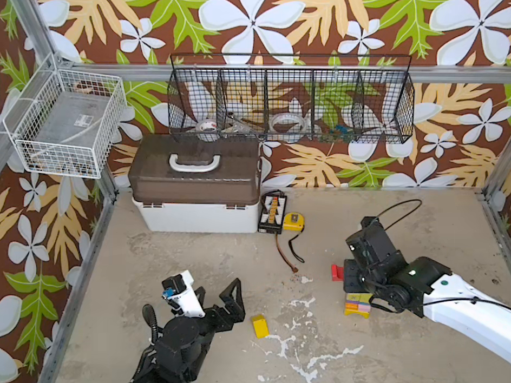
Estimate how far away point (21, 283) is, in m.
0.839
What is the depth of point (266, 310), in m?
0.974
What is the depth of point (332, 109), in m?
1.015
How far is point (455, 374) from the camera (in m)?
0.878
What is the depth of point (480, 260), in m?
1.072
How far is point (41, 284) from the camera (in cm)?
91.7
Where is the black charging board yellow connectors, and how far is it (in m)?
(272, 210), 1.163 m
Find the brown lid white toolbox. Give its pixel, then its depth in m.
(187, 184), 0.973 m
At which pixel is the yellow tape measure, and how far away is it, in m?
(293, 220), 1.129 m
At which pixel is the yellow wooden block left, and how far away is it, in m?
(260, 323), 0.932 m
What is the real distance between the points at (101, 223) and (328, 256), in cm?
69.9
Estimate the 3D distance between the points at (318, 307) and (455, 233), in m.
0.471
